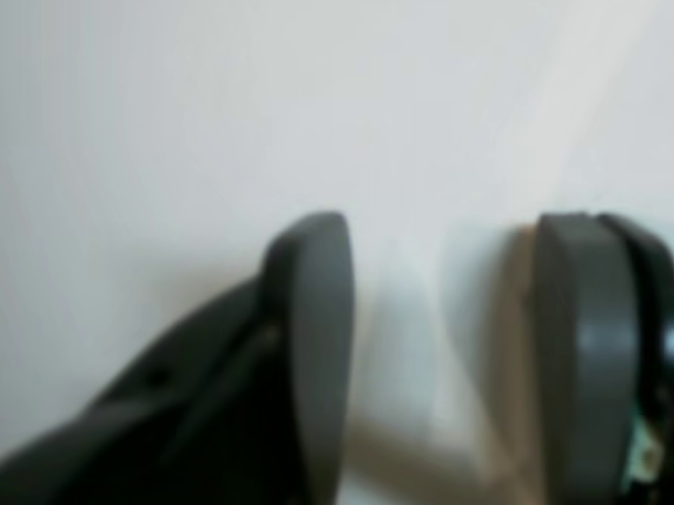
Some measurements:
Depth estimate for the point at (325, 112), please.
15.4 centimeters
Does the point at (326, 142) sit beyond the 8 centimeters mark from the camera?
yes
From the point at (326, 142), how far is the point at (110, 197)?
7.0 centimeters
